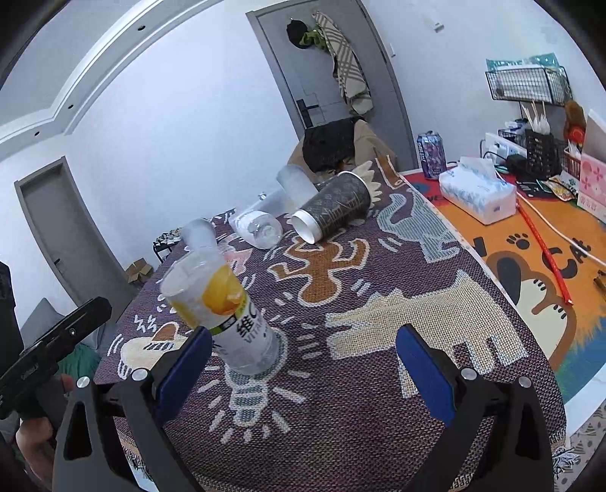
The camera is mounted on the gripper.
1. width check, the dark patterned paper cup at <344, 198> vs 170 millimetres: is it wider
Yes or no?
No
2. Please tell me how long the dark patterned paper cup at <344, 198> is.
155 millimetres
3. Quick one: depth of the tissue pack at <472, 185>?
296 millimetres
